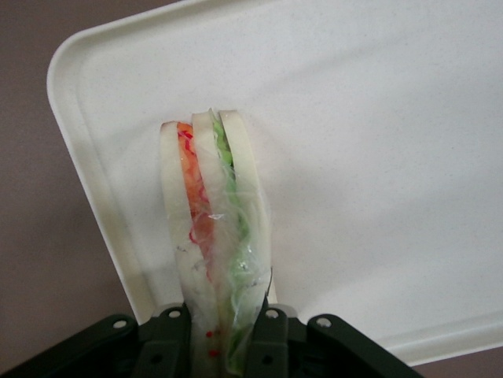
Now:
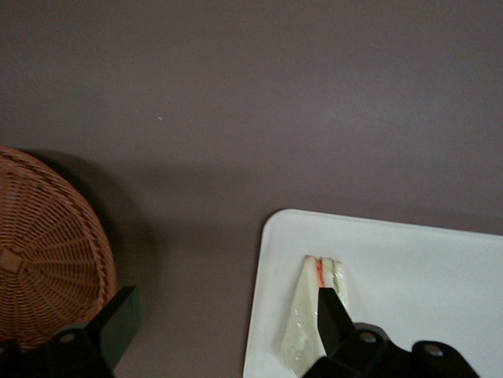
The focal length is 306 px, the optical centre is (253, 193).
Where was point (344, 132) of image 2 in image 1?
out of view
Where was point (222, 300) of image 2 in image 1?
[72, 268]
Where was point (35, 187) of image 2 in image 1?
out of view
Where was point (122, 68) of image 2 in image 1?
out of view
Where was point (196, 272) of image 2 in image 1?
out of view
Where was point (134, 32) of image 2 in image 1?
out of view
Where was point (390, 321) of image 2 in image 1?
[380, 189]
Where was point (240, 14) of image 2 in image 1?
out of view
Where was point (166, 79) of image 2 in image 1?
out of view
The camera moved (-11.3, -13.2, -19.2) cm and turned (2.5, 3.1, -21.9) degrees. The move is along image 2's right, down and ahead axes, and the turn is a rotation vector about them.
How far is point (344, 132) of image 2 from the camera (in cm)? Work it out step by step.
Same point in image 1: out of view, so can't triangulate
Depth ≈ 35.7 cm
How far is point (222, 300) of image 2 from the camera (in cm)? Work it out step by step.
Same point in image 1: (72, 268)
Lens distortion: small
Corrected for the turn = (72, 268) rotated by (-2.5, -3.1, 21.9) degrees = (29, 205)
Disparity in x = 29 − 222 = -193 px
Pixels from centre = 29 − 253 = -224 px
Depth = (focal length × move right − pixels from centre × move ahead) ÷ disparity = (306 × (-11.3) − (-224) × (-19.2)) ÷ (-193) = (-3457.8 − 4300.8) ÷ (-193) = -7758.6 ÷ (-193) = 40.2 cm
